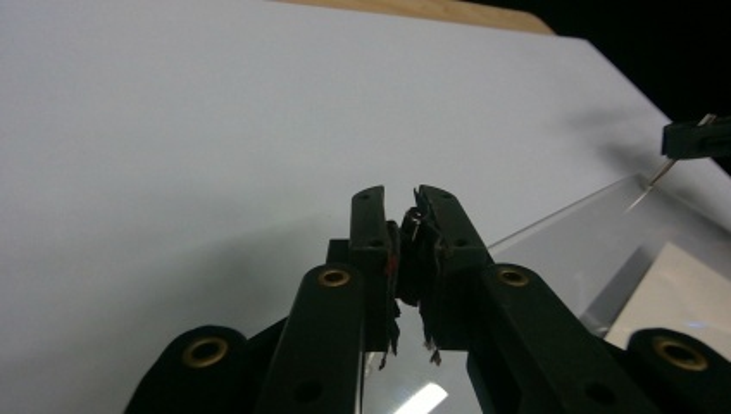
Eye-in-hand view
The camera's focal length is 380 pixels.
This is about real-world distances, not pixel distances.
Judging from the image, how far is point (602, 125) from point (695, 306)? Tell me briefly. About 0.186 m apart.
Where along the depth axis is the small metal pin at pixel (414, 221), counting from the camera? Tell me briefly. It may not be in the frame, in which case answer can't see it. Roughly 0.093 m from the viewpoint.
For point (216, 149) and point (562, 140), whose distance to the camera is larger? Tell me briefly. I'd go with point (562, 140).
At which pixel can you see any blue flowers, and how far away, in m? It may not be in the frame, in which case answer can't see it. can't see it
